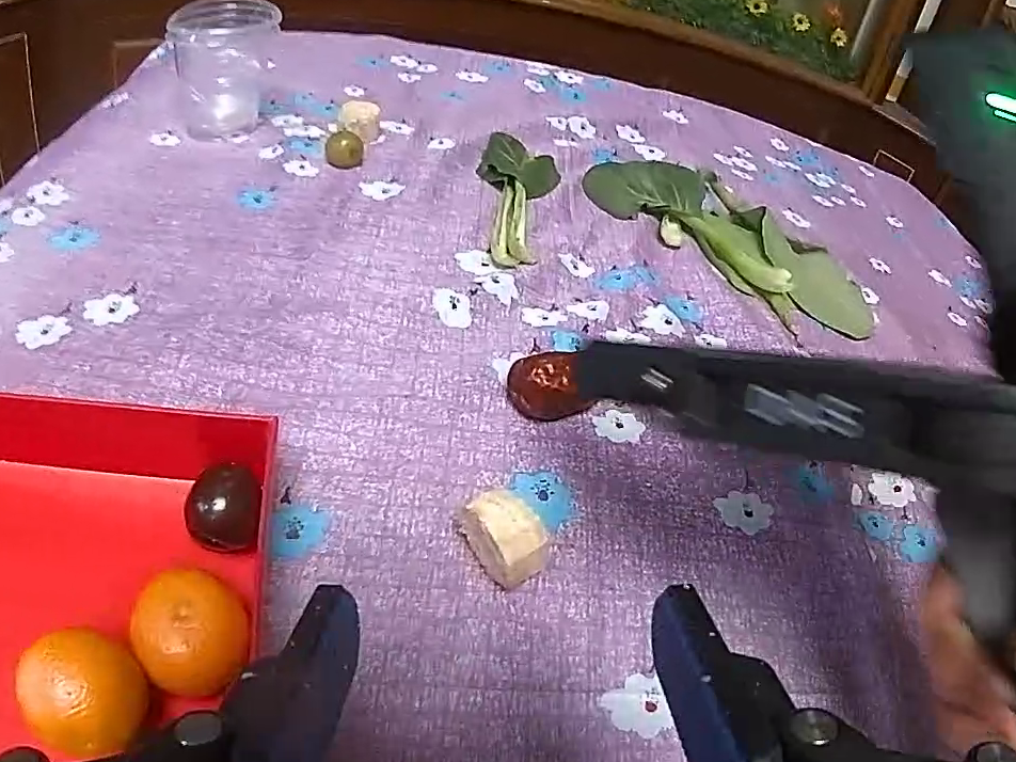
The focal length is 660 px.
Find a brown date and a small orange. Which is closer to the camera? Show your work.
Brown date: at (541, 380), depth ≈ 24.7 cm
Small orange: at (191, 631), depth ≈ 14.5 cm
Compare the depths: 14.5 < 24.7
Answer: small orange
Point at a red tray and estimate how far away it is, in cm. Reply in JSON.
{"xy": [31, 520], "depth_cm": 17.2}
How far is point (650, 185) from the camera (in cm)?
42.9
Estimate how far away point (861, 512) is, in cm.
26.4
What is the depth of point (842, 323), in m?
0.374
